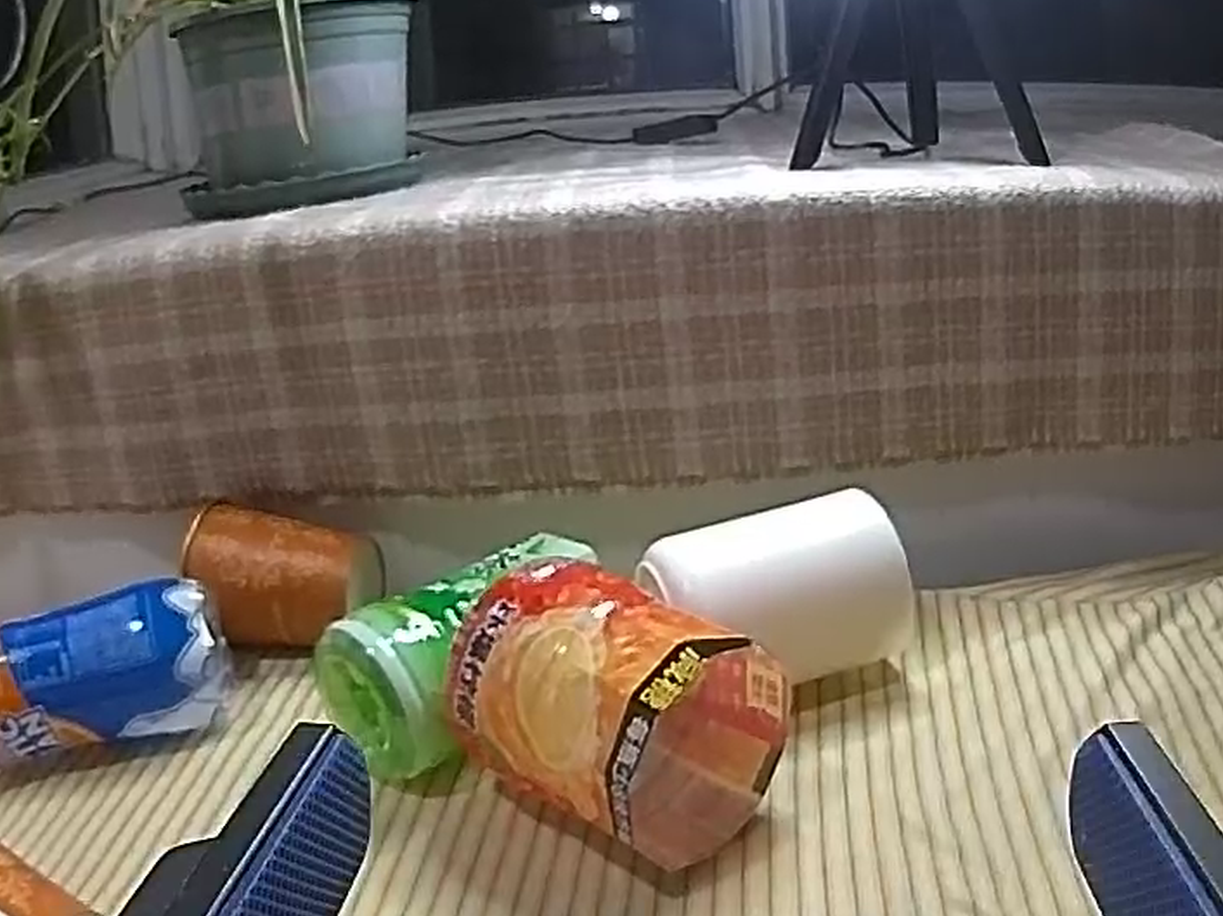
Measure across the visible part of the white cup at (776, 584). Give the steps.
Actual size ~ 6.9 cm
Opposite edges: (757, 513), (803, 683)
Size in the image = sqrt((803 - 757)**2 + (683 - 513)**2) = 176 px
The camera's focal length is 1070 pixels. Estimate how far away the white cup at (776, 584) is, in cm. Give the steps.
Distance from the camera = focal length * actual size / size in the image = 1070 * 6.9 / 176 = 41.9 cm
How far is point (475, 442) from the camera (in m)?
0.478
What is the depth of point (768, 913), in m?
0.310
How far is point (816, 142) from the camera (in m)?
0.502
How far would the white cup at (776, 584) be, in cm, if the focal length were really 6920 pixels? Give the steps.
Distance from the camera = focal length * actual size / size in the image = 6920 * 6.9 / 176 = 271.3 cm
